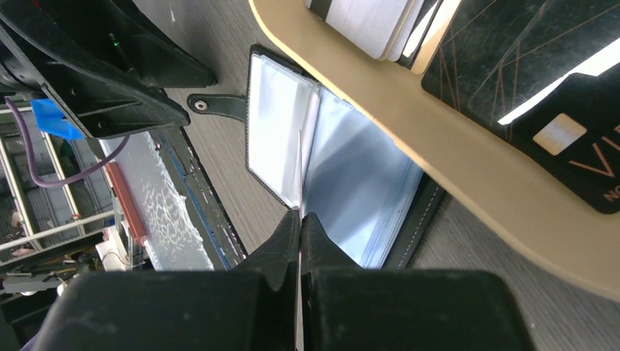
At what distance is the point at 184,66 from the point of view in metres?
0.26

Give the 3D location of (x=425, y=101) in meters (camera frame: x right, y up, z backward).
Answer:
(0.046, 0.030, -0.122)

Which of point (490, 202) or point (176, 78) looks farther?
point (176, 78)

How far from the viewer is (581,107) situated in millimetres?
90

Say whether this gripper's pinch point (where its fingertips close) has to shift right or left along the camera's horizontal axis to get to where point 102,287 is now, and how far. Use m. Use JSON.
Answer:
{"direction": "left", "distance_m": 0.018}

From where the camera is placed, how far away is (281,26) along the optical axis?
0.14 m

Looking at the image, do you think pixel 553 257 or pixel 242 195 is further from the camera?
pixel 242 195

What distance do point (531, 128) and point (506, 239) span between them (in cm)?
4.0

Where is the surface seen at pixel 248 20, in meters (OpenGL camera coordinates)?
(-0.039, 0.108, -0.214)

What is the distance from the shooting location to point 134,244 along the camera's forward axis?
0.82m

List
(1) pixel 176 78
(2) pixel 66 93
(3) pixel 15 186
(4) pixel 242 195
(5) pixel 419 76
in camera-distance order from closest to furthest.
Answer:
(5) pixel 419 76, (2) pixel 66 93, (1) pixel 176 78, (4) pixel 242 195, (3) pixel 15 186

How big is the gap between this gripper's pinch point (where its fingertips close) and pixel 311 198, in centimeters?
5.3

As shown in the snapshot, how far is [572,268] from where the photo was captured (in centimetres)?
7.7

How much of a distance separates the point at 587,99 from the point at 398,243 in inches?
3.85

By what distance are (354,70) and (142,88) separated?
0.563 feet

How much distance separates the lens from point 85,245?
11.469 feet

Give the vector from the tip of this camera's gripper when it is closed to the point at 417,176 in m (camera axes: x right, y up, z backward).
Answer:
(0.052, 0.019, 0.009)

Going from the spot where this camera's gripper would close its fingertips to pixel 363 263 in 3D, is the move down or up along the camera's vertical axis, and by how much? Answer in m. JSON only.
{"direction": "down", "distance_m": 0.030}

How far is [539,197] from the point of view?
97 mm

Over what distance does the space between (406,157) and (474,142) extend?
1.33 inches

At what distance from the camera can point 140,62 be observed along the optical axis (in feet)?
0.86

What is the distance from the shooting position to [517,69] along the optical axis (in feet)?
0.32

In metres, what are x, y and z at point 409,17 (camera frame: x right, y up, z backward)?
(0.039, 0.061, -0.118)

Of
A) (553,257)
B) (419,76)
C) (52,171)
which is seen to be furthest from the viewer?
(52,171)

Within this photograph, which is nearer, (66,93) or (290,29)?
(290,29)

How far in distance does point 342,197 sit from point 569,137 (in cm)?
10.7

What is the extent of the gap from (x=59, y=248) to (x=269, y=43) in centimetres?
407.8
